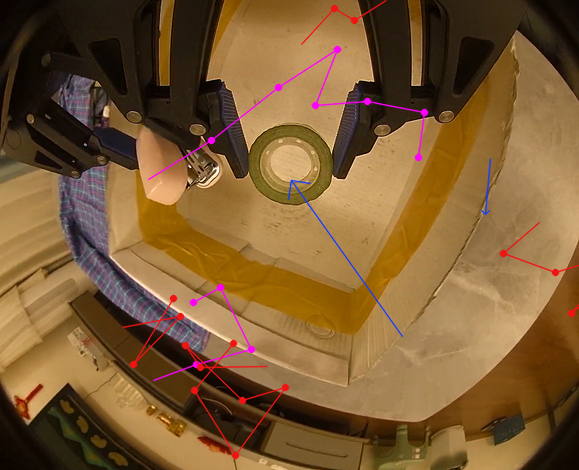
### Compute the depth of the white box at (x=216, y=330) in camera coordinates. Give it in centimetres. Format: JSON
{"value_cm": 13.7}

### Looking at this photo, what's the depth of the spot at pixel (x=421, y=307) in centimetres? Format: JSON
{"value_cm": 9.2}

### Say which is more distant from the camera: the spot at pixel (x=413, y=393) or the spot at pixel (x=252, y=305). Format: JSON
{"value": "spot at pixel (x=413, y=393)"}

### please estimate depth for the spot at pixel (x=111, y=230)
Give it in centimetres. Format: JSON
{"value_cm": 15.0}

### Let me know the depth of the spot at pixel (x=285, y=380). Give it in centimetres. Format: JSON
{"value_cm": 34.1}

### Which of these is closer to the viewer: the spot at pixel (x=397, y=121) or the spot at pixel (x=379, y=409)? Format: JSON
{"value": "spot at pixel (x=397, y=121)"}

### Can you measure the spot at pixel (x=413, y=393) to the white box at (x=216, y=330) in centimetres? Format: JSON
{"value_cm": 38.4}

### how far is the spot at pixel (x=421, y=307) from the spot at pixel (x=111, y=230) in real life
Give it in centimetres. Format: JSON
{"value_cm": 23.4}

